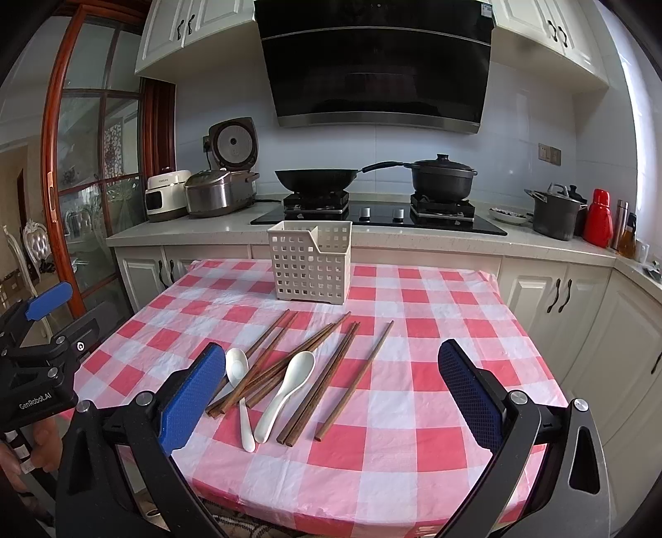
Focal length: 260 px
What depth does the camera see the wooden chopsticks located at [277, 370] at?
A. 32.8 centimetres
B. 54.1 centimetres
A
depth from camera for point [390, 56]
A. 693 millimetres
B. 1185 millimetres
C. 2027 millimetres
A
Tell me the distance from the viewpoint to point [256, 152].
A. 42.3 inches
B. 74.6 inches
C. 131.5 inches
A
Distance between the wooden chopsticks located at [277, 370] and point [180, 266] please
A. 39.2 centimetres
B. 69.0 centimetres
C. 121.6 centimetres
B
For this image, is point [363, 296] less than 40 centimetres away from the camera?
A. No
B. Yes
A
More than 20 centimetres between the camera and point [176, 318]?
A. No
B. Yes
B
